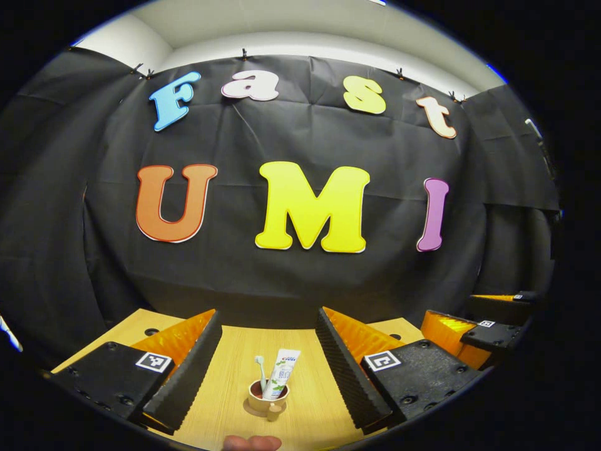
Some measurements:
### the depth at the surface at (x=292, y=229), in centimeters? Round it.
Looks like 60 cm.

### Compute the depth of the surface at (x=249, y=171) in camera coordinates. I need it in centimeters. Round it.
Around 59 cm.

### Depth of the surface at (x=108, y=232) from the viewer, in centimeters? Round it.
Roughly 45 cm.

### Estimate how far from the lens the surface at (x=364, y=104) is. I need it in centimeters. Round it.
I'd estimate 65 cm.

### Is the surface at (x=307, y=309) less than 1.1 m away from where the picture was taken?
yes

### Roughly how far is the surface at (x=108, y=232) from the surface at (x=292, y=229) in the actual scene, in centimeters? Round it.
I get 65 cm.

